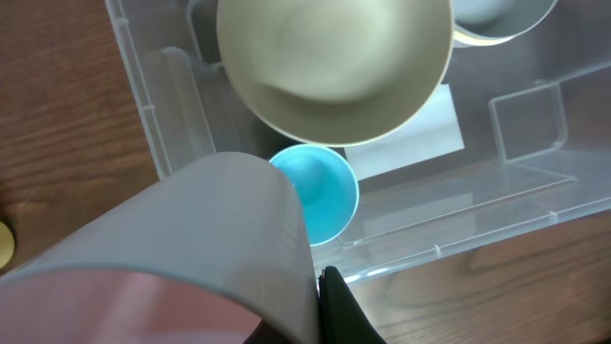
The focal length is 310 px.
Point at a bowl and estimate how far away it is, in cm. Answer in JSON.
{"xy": [336, 63], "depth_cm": 28.3}
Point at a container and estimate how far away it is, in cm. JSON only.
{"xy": [522, 182], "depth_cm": 33.6}
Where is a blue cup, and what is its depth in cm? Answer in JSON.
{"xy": [319, 172], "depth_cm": 28.4}
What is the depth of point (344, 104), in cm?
27.8
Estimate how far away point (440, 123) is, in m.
0.322
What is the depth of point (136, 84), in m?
0.175
